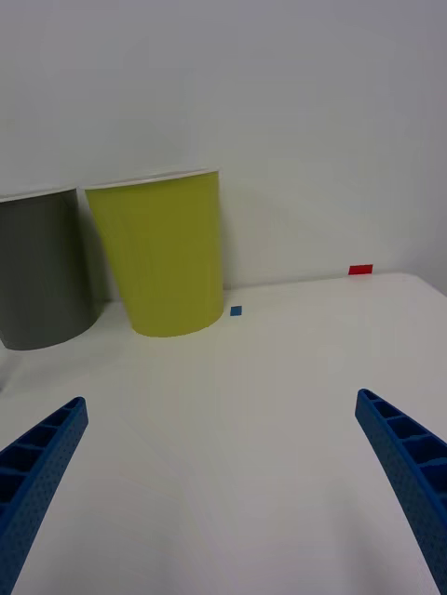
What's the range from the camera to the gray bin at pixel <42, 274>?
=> 20.8 inches.
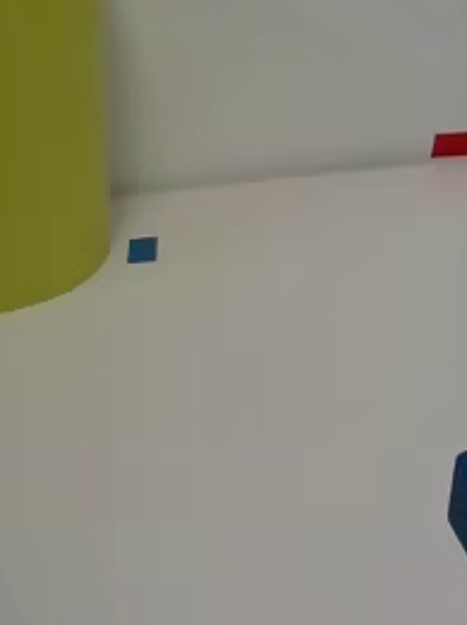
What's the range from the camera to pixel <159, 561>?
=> 14.3 inches.
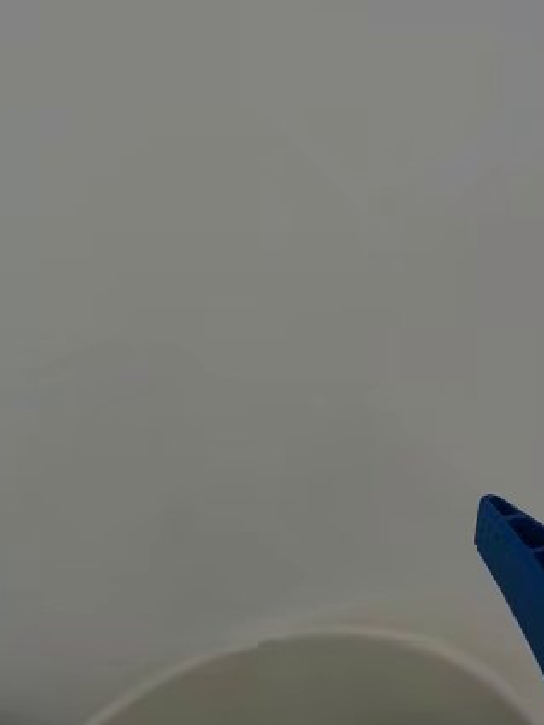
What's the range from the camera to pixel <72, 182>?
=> 10.7 inches.
